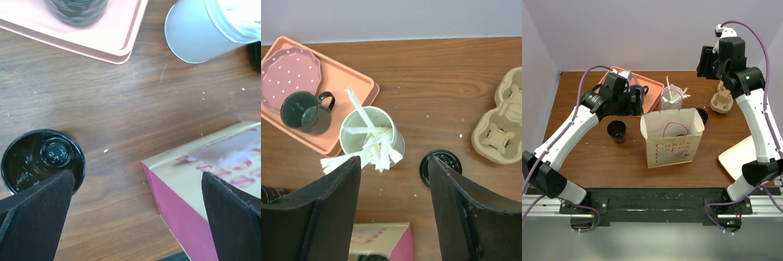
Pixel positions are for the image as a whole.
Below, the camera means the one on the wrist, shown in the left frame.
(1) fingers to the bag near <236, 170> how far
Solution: About 11.8 cm from the bag near <236, 170>.
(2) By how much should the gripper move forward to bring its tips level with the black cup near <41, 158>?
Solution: 11.3 cm in the pointing direction.
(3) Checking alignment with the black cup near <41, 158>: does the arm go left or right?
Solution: Going by the photo, left.
